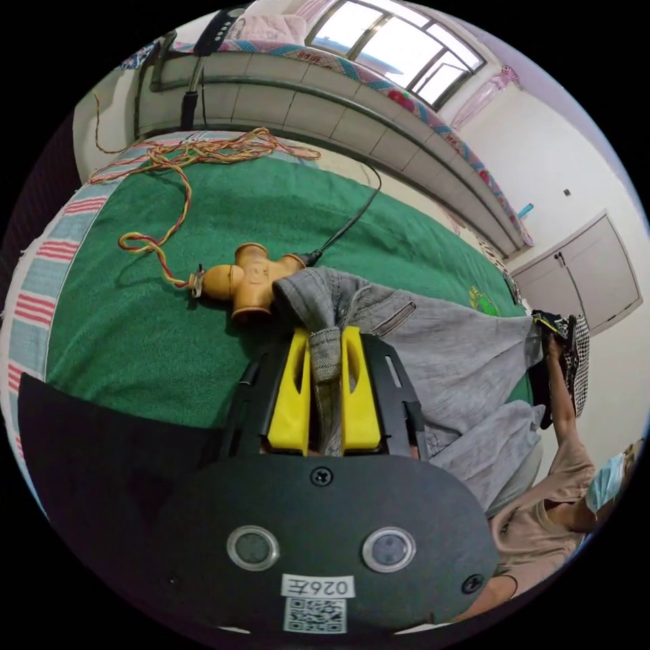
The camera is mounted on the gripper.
Input: So how far away from us is pixel (x=309, y=187) in this picture?
[a] 20.0 centimetres
[b] 34.0 centimetres
Output: [b]
Input: Tell me if pixel (x=162, y=404) is farther away than pixel (x=425, y=258).
[a] No
[b] Yes
Output: [a]
Input: closer one? pixel (x=473, y=240) / pixel (x=229, y=347)
[a] pixel (x=473, y=240)
[b] pixel (x=229, y=347)
Output: [b]
